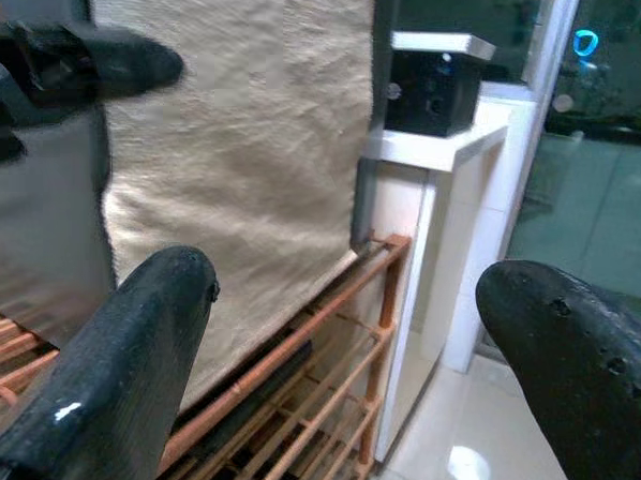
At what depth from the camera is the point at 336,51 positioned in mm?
390

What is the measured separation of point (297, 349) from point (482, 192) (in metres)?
0.723

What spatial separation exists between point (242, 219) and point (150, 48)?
168mm

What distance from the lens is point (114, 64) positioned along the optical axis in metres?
0.169

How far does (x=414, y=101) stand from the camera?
0.724 meters

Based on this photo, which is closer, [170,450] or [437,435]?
[170,450]

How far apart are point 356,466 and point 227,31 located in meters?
0.830

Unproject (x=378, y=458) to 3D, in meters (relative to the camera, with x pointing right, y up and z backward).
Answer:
(0.122, -0.453, -0.899)

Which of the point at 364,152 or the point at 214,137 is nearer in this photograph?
the point at 214,137

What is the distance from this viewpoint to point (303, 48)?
13.68 inches

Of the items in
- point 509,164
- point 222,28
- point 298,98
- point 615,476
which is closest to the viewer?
point 615,476

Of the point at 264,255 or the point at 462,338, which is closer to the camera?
the point at 264,255

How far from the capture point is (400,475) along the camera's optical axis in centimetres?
94.8

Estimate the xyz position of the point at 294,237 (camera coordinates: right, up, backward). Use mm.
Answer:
(-25, 3, -413)

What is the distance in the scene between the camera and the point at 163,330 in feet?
0.233

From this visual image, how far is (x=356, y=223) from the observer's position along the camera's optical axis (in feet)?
1.796

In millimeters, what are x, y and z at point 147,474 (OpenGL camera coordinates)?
(-29, -39, -71)

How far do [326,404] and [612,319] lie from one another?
0.602 m

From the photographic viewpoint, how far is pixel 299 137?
0.371 m

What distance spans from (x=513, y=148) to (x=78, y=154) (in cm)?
95.8

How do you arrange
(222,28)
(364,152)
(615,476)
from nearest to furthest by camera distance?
(615,476), (222,28), (364,152)

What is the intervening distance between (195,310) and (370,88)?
0.430 metres

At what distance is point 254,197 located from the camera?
34.4 cm
